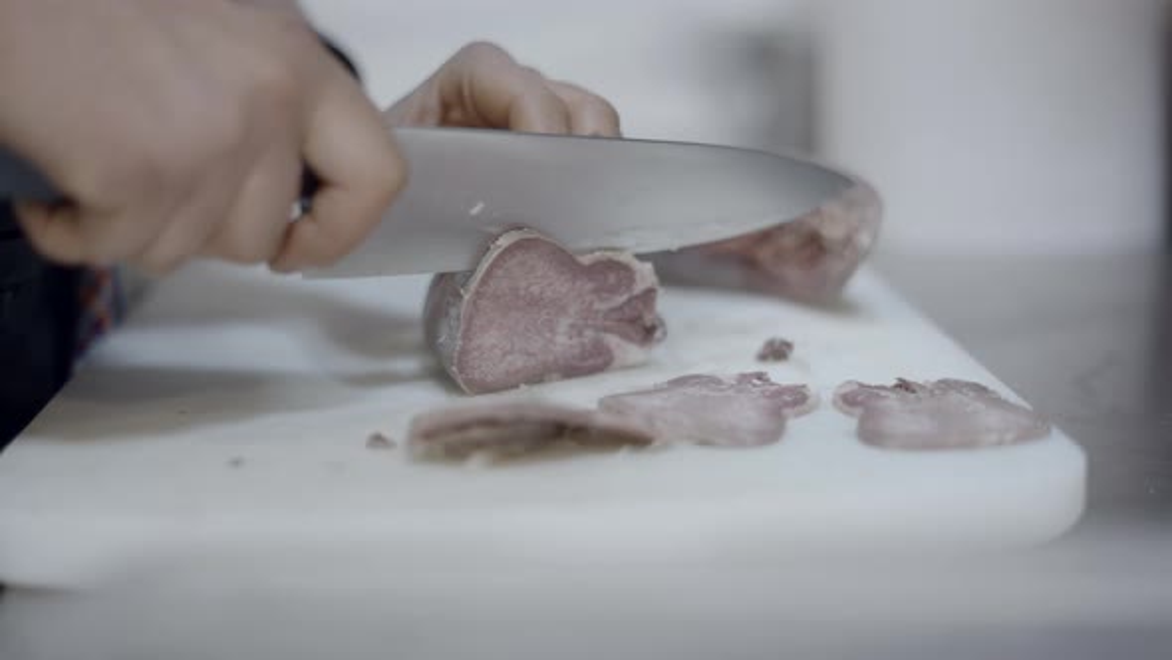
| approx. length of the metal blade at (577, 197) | 20.0 centimetres |
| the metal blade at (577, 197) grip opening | 4.0 centimetres |
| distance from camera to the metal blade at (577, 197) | 69.7 centimetres |
